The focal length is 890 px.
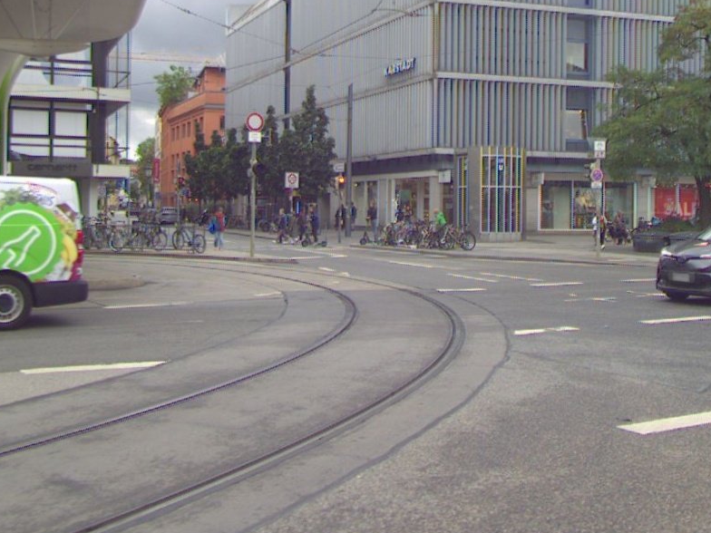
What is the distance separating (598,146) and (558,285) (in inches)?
511

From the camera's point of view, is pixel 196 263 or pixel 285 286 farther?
pixel 196 263

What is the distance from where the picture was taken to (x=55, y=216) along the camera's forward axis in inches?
441

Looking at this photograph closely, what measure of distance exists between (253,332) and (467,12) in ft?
136

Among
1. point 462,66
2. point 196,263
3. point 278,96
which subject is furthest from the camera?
point 278,96

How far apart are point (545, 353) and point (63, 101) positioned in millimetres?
38327

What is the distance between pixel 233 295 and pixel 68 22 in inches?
488

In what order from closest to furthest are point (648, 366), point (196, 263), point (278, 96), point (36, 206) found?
point (648, 366), point (36, 206), point (196, 263), point (278, 96)

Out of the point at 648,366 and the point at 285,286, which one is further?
the point at 285,286

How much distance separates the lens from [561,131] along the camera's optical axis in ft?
168

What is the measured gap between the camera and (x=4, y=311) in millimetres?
11900

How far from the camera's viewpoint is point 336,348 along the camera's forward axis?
9.23 metres

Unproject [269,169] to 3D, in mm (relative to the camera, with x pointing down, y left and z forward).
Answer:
(-6186, 5714, 58992)

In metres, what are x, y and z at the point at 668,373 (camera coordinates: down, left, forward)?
(0.90, -2.76, 8.02)

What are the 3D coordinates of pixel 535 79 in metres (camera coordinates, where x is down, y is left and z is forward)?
(-10.16, -10.10, 49.81)

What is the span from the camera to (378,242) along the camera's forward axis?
36.3 m

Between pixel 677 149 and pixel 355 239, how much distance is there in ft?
45.0

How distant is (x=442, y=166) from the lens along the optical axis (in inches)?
1933

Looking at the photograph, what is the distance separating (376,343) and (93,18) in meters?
17.6

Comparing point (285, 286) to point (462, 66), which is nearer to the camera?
point (285, 286)

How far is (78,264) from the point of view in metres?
11.4

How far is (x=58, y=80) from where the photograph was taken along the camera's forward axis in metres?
41.6

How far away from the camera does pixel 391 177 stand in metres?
55.0
